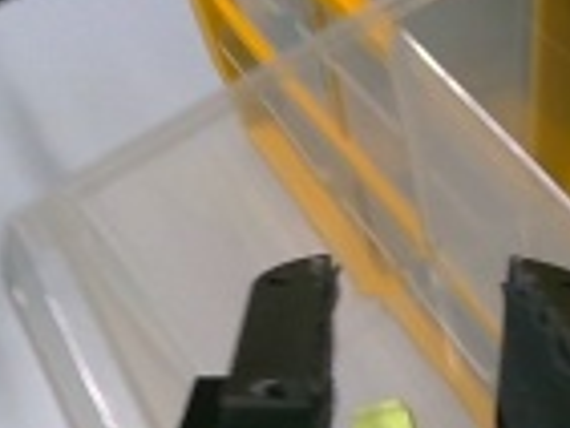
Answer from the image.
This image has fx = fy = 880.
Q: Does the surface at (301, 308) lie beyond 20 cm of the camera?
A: No
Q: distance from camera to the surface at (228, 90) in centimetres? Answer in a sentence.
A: It's 15.1 cm away.
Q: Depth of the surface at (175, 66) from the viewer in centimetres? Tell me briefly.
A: Roughly 59.3 cm.
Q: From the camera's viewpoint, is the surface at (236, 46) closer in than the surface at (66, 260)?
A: No
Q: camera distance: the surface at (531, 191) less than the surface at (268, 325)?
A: No
